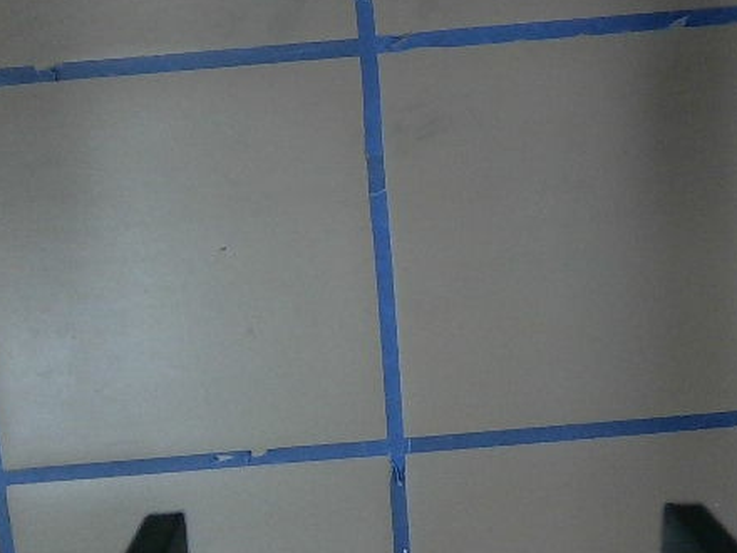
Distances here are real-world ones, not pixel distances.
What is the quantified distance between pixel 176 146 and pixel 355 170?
4.13 inches

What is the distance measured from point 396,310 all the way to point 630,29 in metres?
0.21

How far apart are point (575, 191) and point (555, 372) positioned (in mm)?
110

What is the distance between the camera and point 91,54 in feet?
1.44

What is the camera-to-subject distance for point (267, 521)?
48.9cm

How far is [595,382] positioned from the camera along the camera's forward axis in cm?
47.5

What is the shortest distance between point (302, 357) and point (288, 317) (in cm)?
2.6

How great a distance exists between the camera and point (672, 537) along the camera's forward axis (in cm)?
14.2

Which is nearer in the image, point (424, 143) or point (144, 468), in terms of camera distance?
point (424, 143)

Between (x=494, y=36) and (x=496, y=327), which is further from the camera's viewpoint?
(x=496, y=327)

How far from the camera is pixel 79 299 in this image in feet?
1.52

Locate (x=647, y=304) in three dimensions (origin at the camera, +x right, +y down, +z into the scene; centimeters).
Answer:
(16.7, 1.6, 46.6)

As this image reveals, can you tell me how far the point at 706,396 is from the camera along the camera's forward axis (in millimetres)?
477

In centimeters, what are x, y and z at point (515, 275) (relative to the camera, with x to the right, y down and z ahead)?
(8.7, -0.1, 46.2)

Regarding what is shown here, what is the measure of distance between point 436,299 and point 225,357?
5.19 inches

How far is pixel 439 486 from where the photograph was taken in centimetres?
48.6

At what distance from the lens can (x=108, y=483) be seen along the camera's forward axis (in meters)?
0.48

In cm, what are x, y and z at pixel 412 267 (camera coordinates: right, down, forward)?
(2.6, -0.6, 46.1)

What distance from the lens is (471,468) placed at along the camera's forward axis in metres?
0.48

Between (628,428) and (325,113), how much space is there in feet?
0.87

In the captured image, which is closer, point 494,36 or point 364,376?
point 494,36
